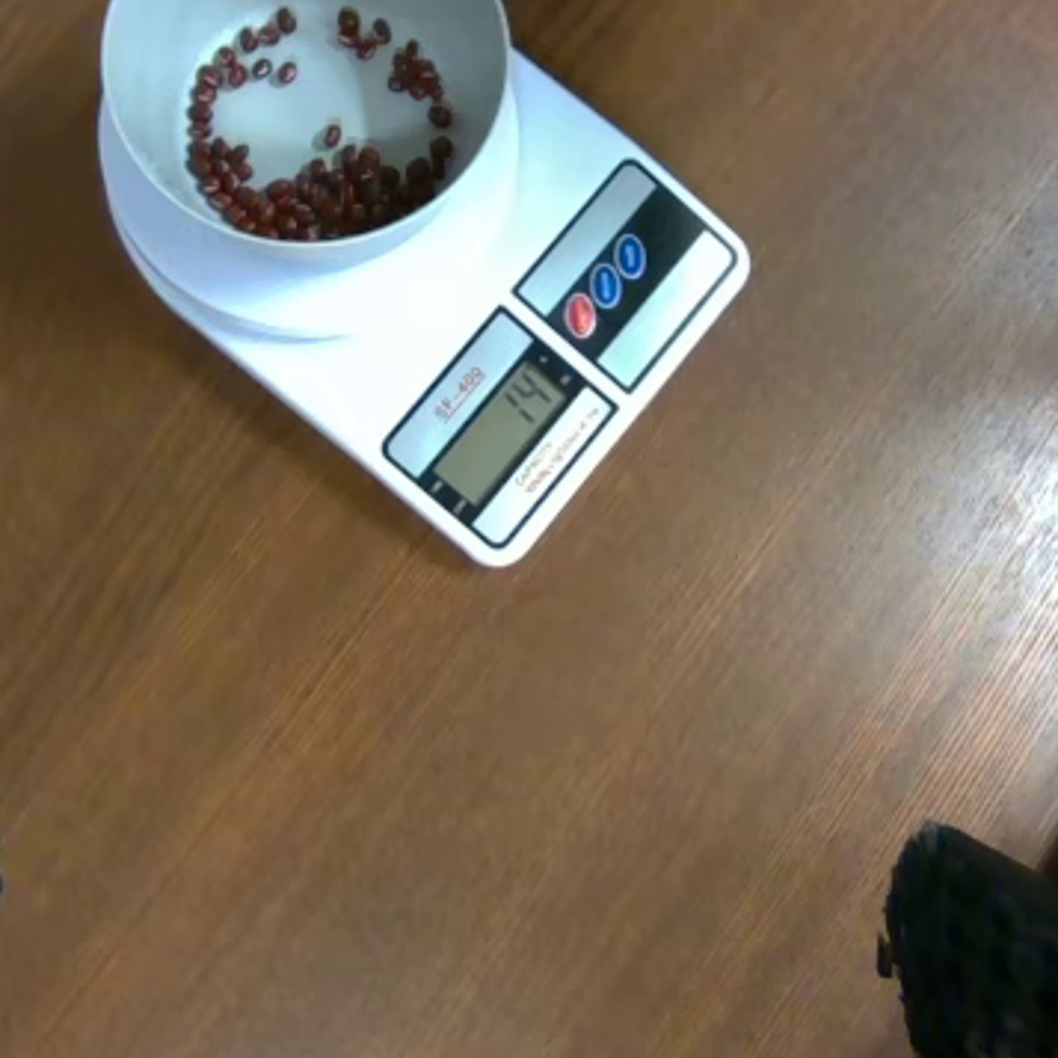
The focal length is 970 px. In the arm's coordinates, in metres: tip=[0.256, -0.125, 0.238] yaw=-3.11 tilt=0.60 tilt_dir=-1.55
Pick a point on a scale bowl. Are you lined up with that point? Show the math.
Scale bowl: pixel (164, 37)
Spot straight below the gripper: (450, 726)
Offset right in the image ≈ -0.092 m
Offset up in the image ≈ 0.217 m
Image right, in the arm's axes = (cos(yaw), sin(yaw)) = (cos(-3.11), sin(-3.11)) = (-1.000, -0.032)
Image up, in the arm's axes = (-sin(yaw), cos(yaw)) = (0.032, -1.000)
Move = offset right × image right + offset up × image up = -0.092 × (-1.000, -0.032) + 0.217 × (0.032, -1.000) = (0.099, -0.214) m
Target = tip + move = (0.256, -0.125) + (0.099, -0.214) = (0.355, -0.339) m
Length of the move = √(0.099² + (-0.214)²) = 0.236 m
Lined up (within 0.02 m)? 0.236 ≥ 0.02, so no
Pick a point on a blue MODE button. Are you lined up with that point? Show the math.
Blue MODE button: pixel (629, 256)
Spot straight below the gripper: (450, 726)
Offset right in the image ≈ 0.063 m
Offset up in the image ≈ 0.168 m
Image right, in the arm's axes = (cos(yaw), sin(yaw)) = (cos(-3.11), sin(-3.11)) = (-1.000, -0.032)
Image up, in the arm's axes = (-sin(yaw), cos(yaw)) = (0.032, -1.000)
Move = offset right × image right + offset up × image up = 0.063 × (-1.000, -0.032) + 0.168 × (0.032, -1.000) = (-0.058, -0.170) m
Target = tip + move = (0.256, -0.125) + (-0.058, -0.170) = (0.198, -0.295) m
Length of the move = √((-0.058)² + (-0.170)²) = 0.180 m
Lined up (within 0.02 m)? 0.180 ≥ 0.02, so no
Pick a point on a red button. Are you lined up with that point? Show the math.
Red button: pixel (579, 315)
Spot straight below the gripper: (450, 726)
Offset right in the image ≈ 0.045 m
Offset up in the image ≈ 0.146 m
Image right, in the arm's axes = (cos(yaw), sin(yaw)) = (cos(-3.11), sin(-3.11)) = (-1.000, -0.032)
Image up, in the arm's axes = (-sin(yaw), cos(yaw)) = (0.032, -1.000)
Move = offset right × image right + offset up × image up = 0.045 × (-1.000, -0.032) + 0.146 × (0.032, -1.000) = (-0.040, -0.147) m
Target = tip + move = (0.256, -0.125) + (-0.040, -0.147) = (0.216, -0.272) m
Length of the move = √((-0.040)² + (-0.147)²) = 0.152 m
Lined up (within 0.02 m)? 0.152 ≥ 0.02, so no
